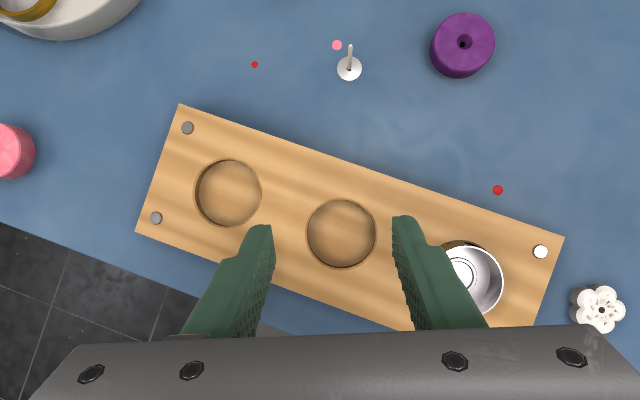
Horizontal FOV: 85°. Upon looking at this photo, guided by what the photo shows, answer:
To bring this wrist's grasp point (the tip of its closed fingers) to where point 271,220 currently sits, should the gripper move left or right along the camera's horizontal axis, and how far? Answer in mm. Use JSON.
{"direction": "left", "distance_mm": 34}

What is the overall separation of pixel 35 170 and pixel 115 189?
0.182 ft

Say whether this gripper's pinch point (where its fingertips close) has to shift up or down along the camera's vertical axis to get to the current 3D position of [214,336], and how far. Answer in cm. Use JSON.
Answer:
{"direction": "down", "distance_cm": 1.9}

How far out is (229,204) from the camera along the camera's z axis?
0.21 metres

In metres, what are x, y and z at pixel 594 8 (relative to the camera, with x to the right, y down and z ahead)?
(0.161, -0.112, 0.204)

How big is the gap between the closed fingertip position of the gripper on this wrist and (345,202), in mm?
46

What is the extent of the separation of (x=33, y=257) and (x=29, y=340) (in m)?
0.26

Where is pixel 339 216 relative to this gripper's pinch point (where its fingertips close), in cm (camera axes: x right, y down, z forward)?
(0.6, -0.9, 4.2)

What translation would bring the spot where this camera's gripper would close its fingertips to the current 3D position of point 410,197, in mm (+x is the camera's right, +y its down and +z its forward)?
(45, -20, 33)

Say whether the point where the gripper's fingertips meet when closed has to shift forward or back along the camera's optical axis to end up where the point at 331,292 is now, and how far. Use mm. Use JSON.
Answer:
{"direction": "forward", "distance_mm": 35}

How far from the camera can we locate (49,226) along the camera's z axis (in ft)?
0.74

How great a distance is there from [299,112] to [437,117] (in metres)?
0.08

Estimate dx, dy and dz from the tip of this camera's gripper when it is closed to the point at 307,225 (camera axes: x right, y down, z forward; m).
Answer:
(-0.013, -0.004, 0.037)

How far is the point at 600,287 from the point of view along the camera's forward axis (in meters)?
0.20

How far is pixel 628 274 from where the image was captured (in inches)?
7.94

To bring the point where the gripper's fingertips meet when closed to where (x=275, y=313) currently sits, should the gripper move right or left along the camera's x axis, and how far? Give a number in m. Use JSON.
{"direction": "left", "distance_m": 0.033}

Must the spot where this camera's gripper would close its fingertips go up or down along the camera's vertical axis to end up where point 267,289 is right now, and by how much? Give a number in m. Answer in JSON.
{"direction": "down", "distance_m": 0.018}

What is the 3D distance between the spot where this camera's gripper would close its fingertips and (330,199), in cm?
4.0

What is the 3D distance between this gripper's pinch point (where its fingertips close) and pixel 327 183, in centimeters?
4.5

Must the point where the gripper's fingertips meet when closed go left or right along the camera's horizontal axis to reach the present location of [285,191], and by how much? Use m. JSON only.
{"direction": "left", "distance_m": 0.026}
